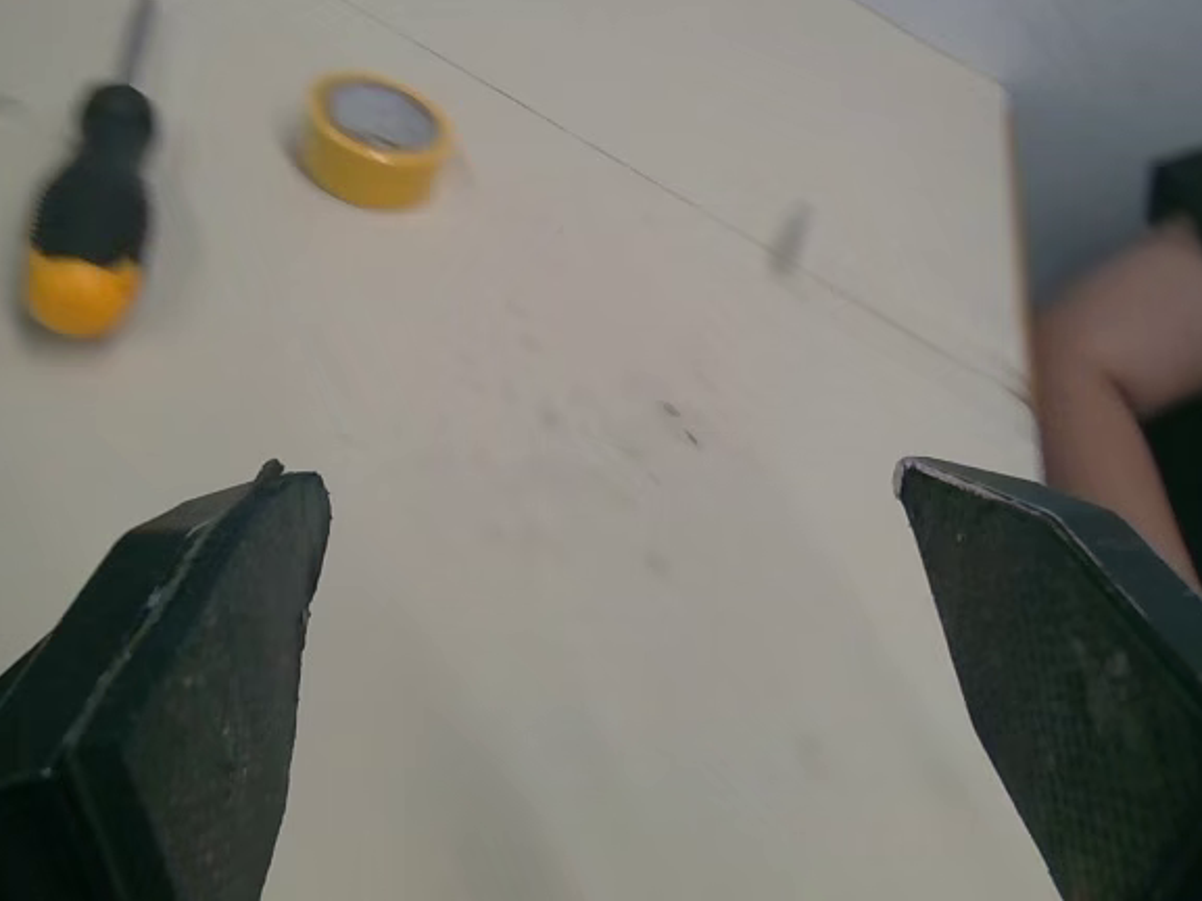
- closest to lens, the loose screwdriver or the tape roll: loose screwdriver
- width of the tape roll in scene (meters): 0.044
- line length the loose screwdriver to the tape roll (meters): 0.098
